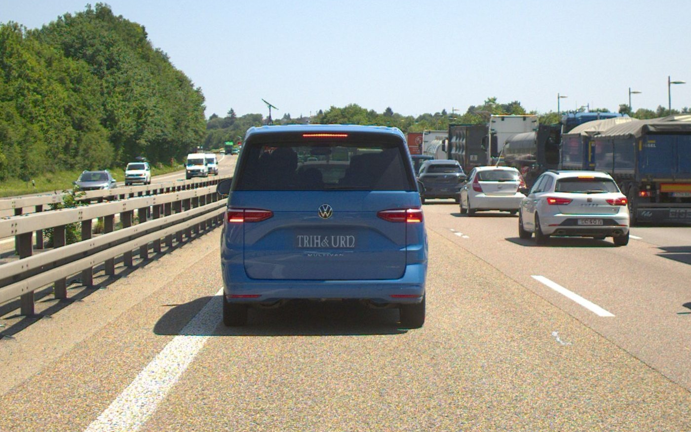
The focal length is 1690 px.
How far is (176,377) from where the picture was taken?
40.5 ft

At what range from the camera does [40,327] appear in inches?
628

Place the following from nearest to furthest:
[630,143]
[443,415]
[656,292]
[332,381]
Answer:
[443,415] → [332,381] → [656,292] → [630,143]

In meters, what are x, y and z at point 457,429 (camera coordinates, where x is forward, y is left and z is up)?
(9.96, -0.66, -1.25)

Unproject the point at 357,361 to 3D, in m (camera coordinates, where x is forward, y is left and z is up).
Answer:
(13.39, -0.09, -1.14)

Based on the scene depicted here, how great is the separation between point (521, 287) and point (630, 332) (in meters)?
5.83

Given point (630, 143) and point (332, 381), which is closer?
point (332, 381)

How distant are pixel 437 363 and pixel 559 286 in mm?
8710

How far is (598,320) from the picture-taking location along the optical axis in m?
17.1

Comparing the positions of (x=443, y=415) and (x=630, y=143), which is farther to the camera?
(x=630, y=143)

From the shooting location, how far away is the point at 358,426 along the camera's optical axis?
1004cm

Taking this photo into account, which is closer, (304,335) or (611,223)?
(304,335)

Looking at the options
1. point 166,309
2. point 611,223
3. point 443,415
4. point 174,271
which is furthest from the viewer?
point 611,223

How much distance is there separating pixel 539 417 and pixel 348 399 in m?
1.38

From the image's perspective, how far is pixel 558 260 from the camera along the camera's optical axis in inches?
1087

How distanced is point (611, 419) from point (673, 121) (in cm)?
3389

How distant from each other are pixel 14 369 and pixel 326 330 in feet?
12.6

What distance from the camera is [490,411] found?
1065cm

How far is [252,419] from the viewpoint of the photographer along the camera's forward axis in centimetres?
1032

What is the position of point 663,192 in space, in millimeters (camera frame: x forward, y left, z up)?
(42498, -7995, 579)

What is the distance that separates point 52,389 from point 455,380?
285cm

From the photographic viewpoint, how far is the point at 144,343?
14.6 metres

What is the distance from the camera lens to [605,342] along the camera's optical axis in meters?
14.8
